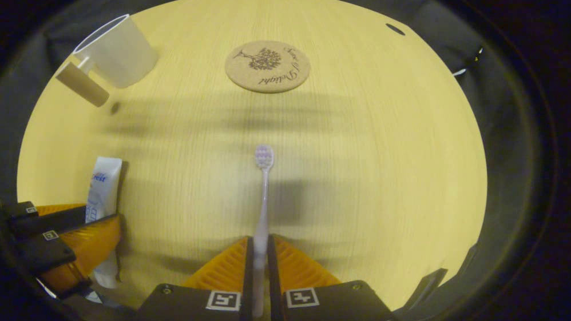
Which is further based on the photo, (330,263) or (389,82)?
(389,82)

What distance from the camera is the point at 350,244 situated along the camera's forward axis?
0.134m

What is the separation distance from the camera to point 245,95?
14.9cm

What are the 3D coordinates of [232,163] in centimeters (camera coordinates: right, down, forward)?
(-4.0, 0.2, 13.5)

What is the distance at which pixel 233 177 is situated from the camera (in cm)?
13.2

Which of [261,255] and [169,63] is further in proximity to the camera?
[169,63]

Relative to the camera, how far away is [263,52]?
160 millimetres

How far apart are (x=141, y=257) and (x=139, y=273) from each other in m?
0.026

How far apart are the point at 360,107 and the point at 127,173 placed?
0.752 feet

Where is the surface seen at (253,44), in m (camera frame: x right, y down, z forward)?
(-0.029, -0.146, 0.162)

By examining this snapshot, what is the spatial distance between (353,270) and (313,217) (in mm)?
75

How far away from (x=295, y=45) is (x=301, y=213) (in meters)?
0.201

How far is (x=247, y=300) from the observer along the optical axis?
0.061 metres

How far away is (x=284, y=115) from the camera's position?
0.149 metres

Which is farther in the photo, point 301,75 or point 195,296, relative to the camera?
point 301,75

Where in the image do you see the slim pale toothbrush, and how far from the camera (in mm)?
(262, 209), 129 mm

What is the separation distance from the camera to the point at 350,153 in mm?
150

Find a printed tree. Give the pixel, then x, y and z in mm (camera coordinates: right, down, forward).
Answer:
(268, 65), at (-13, -104, 156)

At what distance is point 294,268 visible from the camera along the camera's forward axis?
3.60 inches
